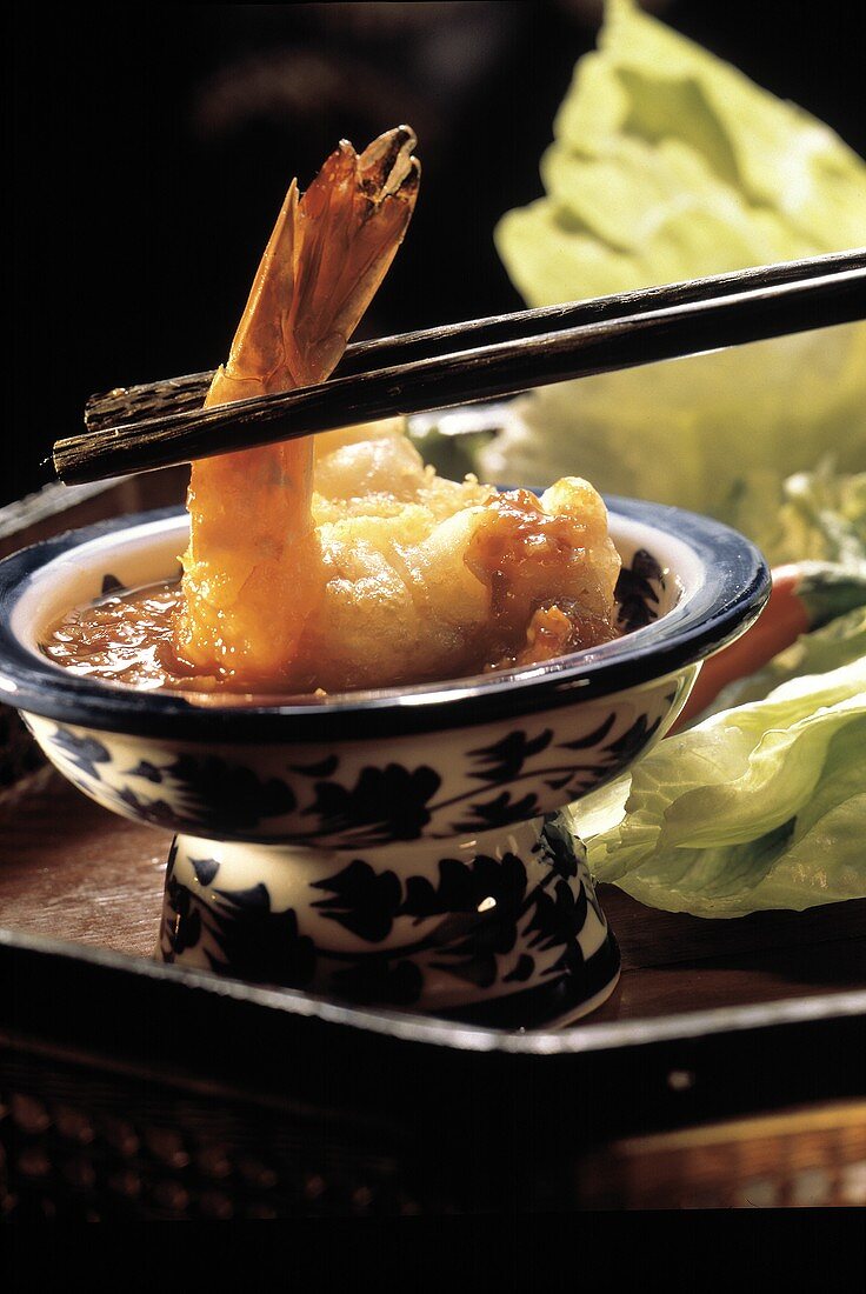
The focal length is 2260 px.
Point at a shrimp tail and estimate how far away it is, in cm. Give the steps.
Position in the image: (268, 359)
Edge pixels: (214, 673), (385, 133)
Span in the image = √((385 - 214)² + (673 - 133)²) = 566 px
Real span ≈ 7.0 cm
Depth = focal length × real span / span in the image = 2260 × 7.0 / 566 = 28.0 cm
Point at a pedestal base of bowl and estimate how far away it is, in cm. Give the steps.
Position in the image: (402, 921)
Edge pixels: (166, 906), (612, 936)
Span in the image = √((612 - 166)² + (936 - 906)²) = 447 px
Real span ≈ 5.7 cm
Depth = focal length × real span / span in the image = 2260 × 5.7 / 447 = 28.8 cm
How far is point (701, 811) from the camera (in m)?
0.314
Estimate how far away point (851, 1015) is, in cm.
24.2
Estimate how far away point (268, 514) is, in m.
0.275
